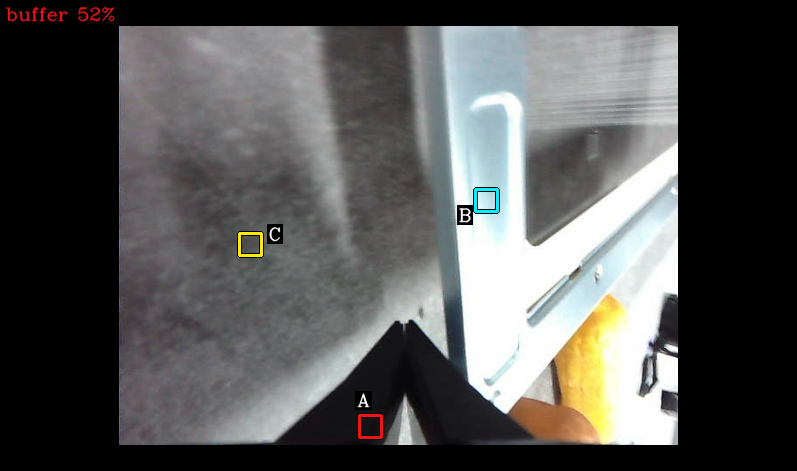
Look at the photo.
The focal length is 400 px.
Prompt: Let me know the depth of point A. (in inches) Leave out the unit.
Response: 2.9

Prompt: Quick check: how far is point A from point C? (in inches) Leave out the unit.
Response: 2.0

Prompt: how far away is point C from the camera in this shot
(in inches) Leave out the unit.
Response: 3.8

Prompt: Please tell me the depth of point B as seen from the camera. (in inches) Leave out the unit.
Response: 3.6

